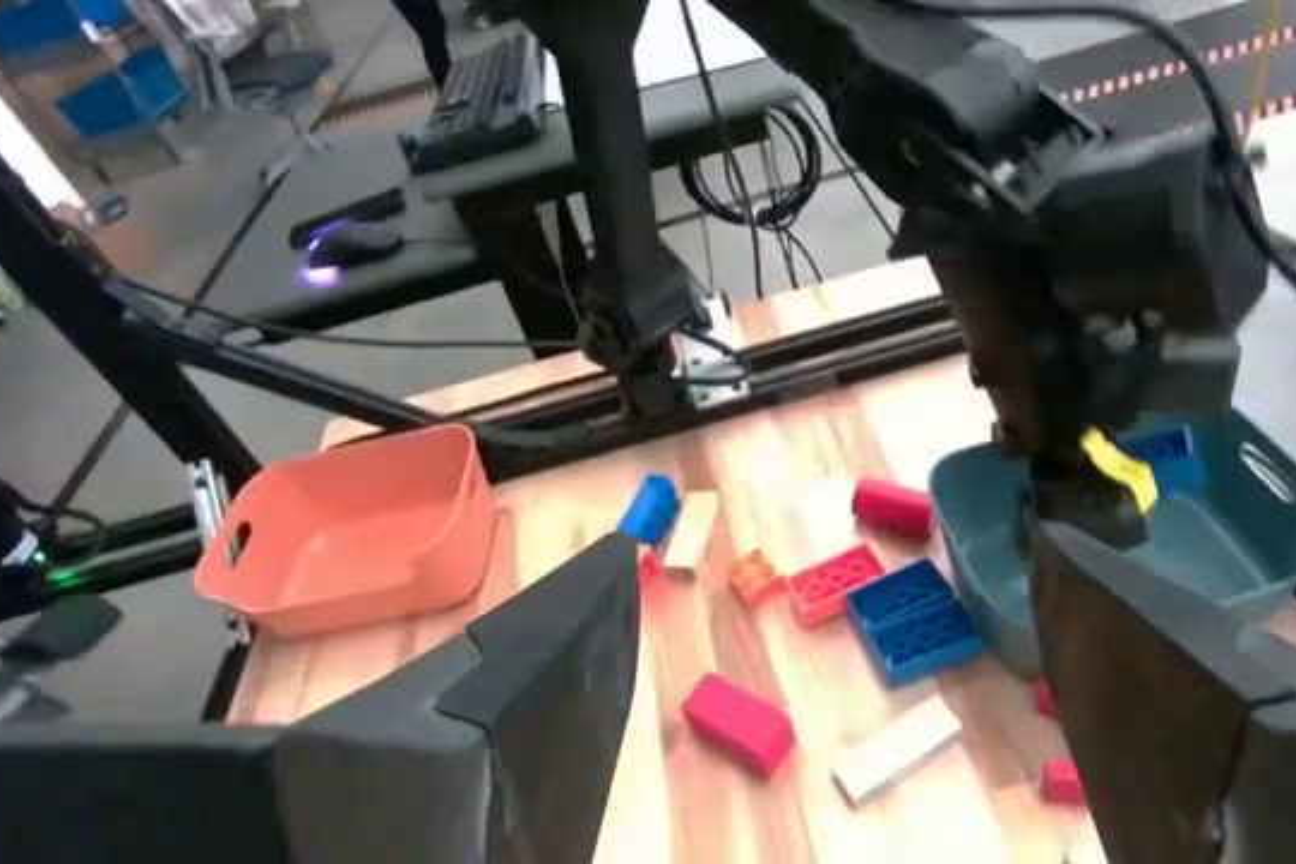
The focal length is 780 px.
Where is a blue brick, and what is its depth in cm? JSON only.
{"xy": [910, 589], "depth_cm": 52.0}
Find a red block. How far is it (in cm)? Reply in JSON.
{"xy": [745, 723], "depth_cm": 46.1}
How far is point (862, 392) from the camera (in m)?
0.71
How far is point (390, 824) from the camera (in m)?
0.05
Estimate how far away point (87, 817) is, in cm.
3.7
